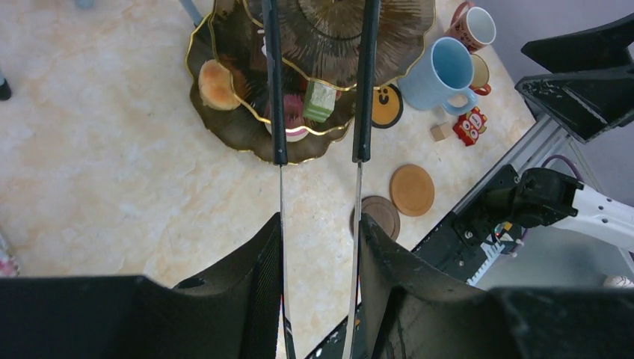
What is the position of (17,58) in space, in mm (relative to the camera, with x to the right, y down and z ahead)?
(-360, -143, 379)

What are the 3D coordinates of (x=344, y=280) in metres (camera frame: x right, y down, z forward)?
(0.034, 0.154, 0.495)

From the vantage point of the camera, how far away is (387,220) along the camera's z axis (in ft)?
1.75

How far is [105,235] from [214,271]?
1.274 ft

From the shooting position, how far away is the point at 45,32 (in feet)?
1.29

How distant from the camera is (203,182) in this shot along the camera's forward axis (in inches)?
17.26

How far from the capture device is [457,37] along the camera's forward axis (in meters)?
0.56

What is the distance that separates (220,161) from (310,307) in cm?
24.8

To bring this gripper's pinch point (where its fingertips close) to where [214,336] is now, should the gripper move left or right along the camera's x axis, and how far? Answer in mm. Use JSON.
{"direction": "left", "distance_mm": 18}

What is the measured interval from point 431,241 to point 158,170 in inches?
17.44

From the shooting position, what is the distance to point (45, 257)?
1.196 ft

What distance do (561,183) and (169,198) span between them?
22.38 inches

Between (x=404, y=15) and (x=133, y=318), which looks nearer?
(x=133, y=318)

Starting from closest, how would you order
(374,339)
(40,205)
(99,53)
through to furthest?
1. (374,339)
2. (40,205)
3. (99,53)

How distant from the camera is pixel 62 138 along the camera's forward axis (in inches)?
15.15

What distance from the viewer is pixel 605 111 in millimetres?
276

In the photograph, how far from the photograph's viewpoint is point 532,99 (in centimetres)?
30.1

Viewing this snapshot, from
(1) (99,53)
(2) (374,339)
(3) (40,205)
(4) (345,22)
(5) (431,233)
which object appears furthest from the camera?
(5) (431,233)

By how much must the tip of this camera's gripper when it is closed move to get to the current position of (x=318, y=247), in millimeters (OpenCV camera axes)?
(-5, 84, 338)

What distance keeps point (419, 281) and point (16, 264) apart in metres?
0.46

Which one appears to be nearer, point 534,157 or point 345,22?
point 345,22

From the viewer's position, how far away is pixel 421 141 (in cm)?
58.4

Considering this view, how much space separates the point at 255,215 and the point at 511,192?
0.43 metres

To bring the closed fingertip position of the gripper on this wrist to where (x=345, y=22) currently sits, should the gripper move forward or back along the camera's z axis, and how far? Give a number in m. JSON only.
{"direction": "forward", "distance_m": 0.125}

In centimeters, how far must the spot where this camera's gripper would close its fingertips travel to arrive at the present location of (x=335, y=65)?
15.5

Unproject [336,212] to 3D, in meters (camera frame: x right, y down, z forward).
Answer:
(0.023, 0.052, 0.505)

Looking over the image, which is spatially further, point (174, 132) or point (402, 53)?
point (174, 132)
